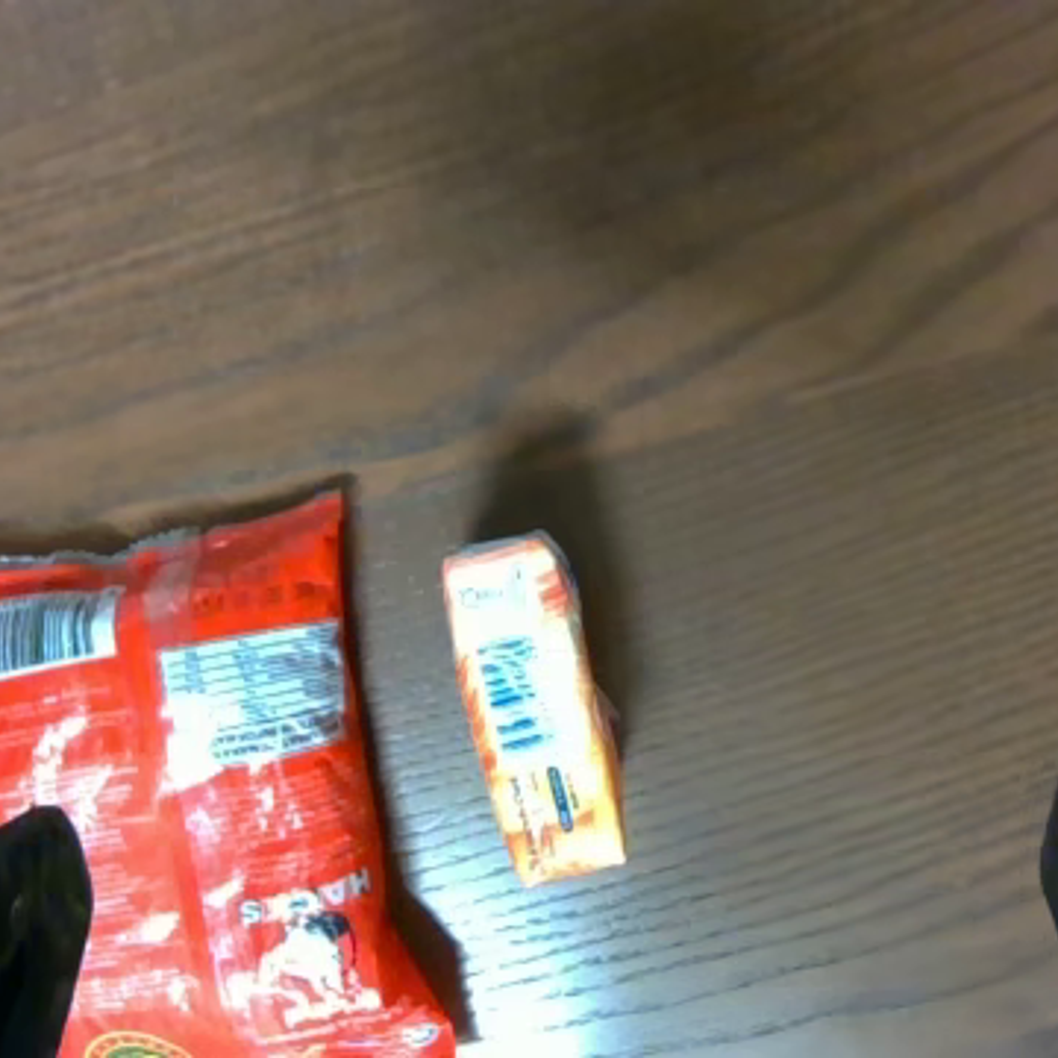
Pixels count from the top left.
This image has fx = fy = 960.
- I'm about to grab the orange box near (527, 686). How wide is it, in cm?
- roughly 2.8 cm
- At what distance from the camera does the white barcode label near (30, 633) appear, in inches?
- roughly 9.3 in
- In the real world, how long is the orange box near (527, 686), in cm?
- roughly 7.6 cm
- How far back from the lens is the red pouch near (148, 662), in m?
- roughly 0.232 m
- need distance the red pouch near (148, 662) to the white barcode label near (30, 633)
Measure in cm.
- roughly 3.2 cm
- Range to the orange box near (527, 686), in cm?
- roughly 20.8 cm
